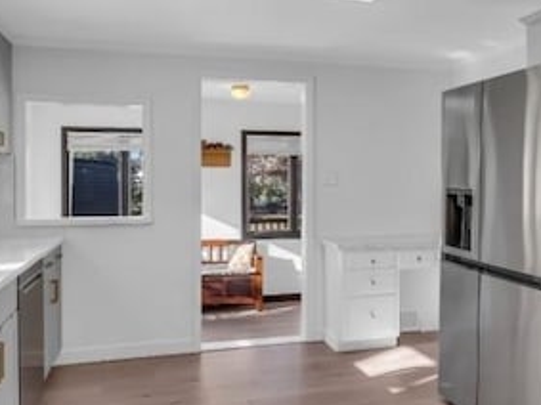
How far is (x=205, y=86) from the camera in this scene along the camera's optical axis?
5975 mm

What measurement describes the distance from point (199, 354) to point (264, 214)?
2.55m

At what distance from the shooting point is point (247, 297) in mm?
5986

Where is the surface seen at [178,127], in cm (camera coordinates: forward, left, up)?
(430, 68, 58)

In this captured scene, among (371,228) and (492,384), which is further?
(371,228)

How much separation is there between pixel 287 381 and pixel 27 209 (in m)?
2.28

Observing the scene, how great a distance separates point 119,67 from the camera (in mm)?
4200

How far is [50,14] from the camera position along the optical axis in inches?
136

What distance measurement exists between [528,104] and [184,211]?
2651 millimetres

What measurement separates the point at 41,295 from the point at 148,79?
1.75m

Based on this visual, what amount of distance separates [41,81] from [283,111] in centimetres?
319

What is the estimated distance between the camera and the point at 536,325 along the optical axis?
8.18 ft

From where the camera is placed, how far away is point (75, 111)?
5.20 meters

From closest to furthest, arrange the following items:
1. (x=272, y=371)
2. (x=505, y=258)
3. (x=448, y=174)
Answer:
(x=505, y=258), (x=448, y=174), (x=272, y=371)

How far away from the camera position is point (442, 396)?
334 cm

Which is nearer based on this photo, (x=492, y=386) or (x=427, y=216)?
(x=492, y=386)

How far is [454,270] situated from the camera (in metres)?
3.17

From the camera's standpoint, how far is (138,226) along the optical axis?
4288 mm

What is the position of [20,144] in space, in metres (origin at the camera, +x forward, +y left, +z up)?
(4.11, 1.75, 0.42)

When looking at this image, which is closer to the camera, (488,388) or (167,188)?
(488,388)

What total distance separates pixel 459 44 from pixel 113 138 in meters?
3.11

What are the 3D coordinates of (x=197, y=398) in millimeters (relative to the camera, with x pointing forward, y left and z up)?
(3495, 425, -1172)

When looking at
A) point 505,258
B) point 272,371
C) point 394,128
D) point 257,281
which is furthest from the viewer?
point 257,281
